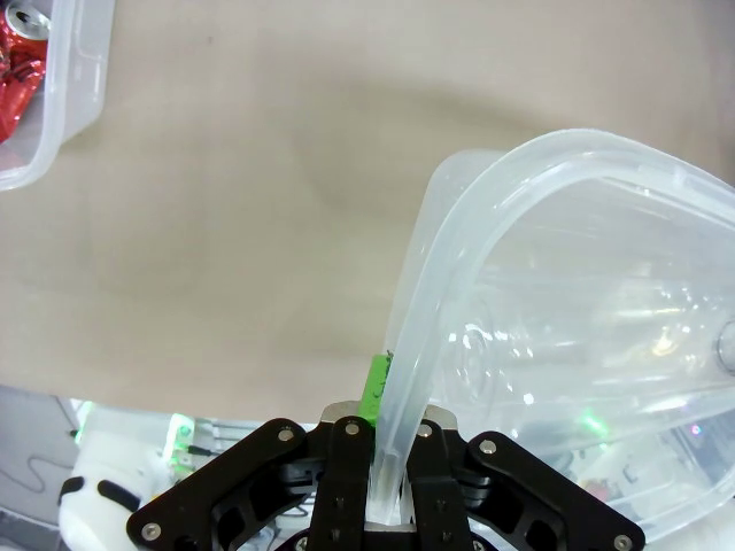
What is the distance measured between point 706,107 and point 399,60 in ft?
1.03

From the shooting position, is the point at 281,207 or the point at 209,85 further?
the point at 281,207

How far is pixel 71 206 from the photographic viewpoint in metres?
0.27

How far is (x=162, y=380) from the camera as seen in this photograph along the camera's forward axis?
35.4 cm

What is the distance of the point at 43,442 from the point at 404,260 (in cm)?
220.2

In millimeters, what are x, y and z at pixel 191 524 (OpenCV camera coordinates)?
(-37, 51, 72)

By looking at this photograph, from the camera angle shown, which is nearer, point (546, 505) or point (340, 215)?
point (546, 505)

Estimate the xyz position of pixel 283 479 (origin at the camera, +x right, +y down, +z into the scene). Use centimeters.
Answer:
(-2.2, 5.2, 9.9)

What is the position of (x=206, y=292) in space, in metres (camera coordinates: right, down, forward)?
(-0.129, 0.008, 0.317)

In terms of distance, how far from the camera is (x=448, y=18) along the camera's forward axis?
242mm

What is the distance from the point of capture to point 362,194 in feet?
0.97

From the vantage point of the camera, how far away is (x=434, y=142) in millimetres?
284

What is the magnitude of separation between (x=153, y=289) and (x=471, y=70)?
0.30 meters

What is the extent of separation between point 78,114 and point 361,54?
0.690ft

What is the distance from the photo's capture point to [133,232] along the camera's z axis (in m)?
0.29

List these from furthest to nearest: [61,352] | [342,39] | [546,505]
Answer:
[61,352] → [342,39] → [546,505]

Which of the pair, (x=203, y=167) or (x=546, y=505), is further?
(x=203, y=167)

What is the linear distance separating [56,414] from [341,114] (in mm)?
1942

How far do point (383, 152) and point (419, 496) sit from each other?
0.797 feet

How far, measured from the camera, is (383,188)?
296 millimetres

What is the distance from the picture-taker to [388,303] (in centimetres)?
34.2

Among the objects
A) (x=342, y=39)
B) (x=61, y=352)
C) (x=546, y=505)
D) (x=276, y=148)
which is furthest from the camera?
(x=61, y=352)

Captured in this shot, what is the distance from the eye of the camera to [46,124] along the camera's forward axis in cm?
15.1
